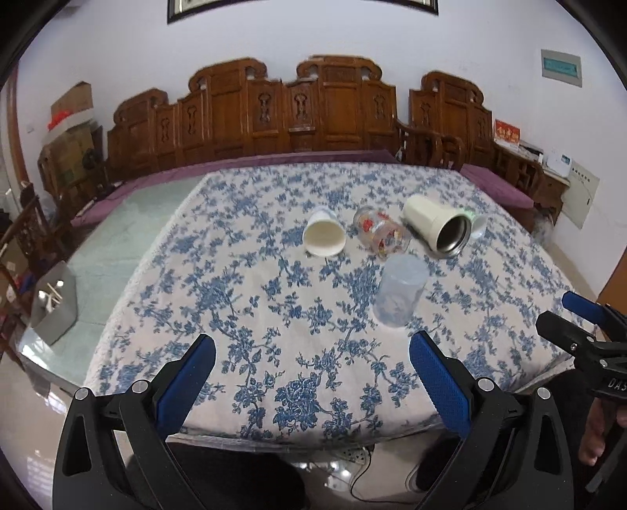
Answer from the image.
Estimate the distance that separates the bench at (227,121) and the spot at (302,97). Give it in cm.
48.4 cm
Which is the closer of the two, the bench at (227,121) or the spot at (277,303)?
The spot at (277,303)
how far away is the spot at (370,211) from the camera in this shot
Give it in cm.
41.9 cm
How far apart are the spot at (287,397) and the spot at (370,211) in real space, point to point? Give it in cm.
33.3 cm
